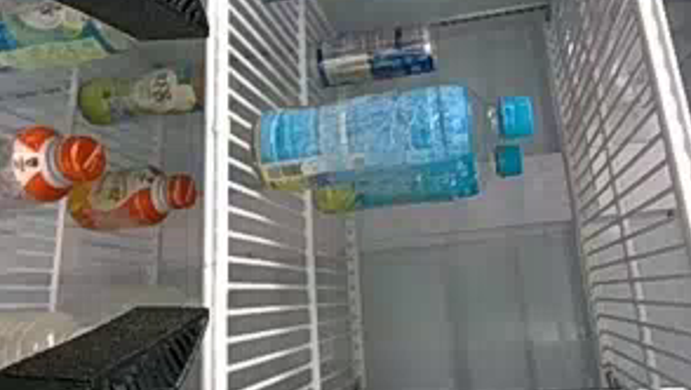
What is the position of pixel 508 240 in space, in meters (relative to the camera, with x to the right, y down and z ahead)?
(0.198, 0.055, 0.608)

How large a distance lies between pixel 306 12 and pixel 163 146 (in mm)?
278

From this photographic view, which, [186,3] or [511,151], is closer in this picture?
[186,3]

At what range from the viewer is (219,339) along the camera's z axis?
12.63 inches

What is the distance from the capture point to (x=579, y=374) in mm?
559

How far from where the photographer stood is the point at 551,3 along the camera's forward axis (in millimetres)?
608

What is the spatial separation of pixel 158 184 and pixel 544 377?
47.6 centimetres

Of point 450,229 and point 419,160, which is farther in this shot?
point 450,229

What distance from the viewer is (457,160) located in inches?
14.19

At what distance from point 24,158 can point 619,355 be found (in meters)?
0.55

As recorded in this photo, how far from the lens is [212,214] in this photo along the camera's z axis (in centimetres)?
33.4

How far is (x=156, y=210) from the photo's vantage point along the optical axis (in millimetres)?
570

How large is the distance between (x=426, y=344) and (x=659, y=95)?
41.8cm

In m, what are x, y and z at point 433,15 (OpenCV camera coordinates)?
(0.114, -0.233, 0.641)

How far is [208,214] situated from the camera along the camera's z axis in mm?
333

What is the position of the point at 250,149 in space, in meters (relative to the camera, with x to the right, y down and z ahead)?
(-0.071, -0.035, 0.391)

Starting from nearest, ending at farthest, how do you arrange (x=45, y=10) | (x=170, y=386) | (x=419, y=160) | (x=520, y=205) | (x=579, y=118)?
1. (x=170, y=386)
2. (x=419, y=160)
3. (x=45, y=10)
4. (x=579, y=118)
5. (x=520, y=205)

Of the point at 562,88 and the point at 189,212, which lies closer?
the point at 562,88

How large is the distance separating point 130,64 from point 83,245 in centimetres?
21.8

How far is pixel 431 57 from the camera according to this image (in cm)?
52.0

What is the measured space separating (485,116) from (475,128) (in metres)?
0.01

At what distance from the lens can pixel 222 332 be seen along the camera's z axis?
32.2 cm

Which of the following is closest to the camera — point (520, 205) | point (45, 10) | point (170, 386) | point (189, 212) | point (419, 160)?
point (170, 386)
